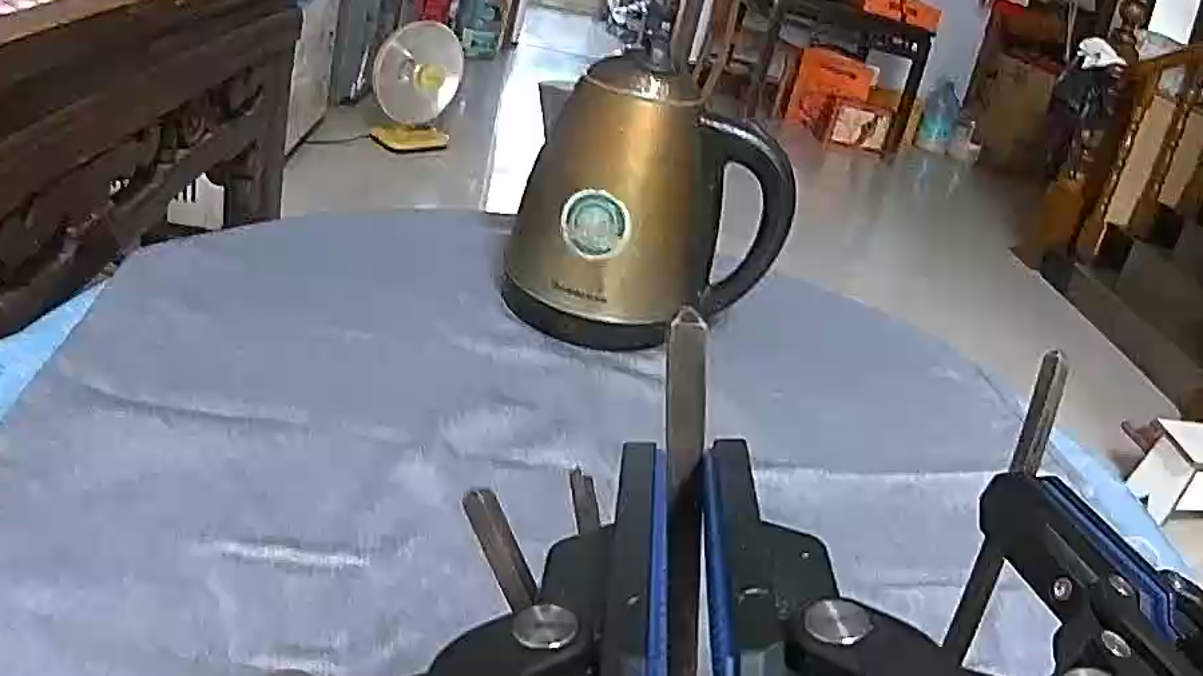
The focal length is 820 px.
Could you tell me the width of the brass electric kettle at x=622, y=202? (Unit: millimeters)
198
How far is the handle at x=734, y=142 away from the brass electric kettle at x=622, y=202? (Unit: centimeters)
10.1
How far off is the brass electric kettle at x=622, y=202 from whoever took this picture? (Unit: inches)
23.7
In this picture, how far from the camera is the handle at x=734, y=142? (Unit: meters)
0.629
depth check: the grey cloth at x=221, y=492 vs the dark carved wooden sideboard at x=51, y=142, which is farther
dark carved wooden sideboard
